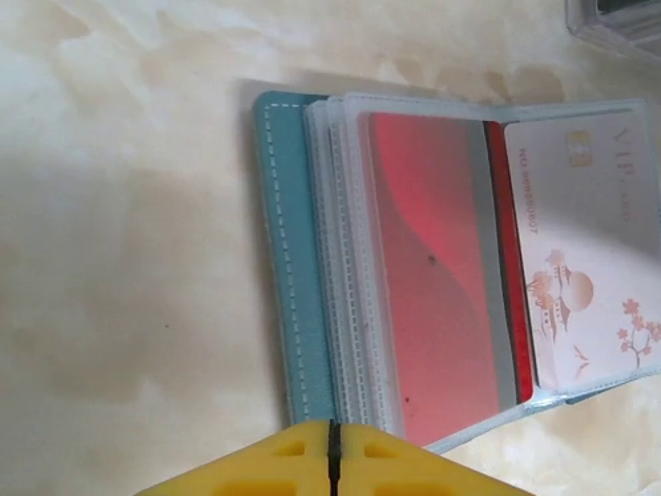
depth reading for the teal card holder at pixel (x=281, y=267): 12.7 cm
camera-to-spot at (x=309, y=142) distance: 13.1 cm
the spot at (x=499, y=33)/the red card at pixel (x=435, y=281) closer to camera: the red card at pixel (x=435, y=281)
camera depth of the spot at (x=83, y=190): 11.6 cm
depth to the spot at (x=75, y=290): 11.4 cm
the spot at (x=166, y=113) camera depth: 12.6 cm
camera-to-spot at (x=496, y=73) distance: 17.9 cm
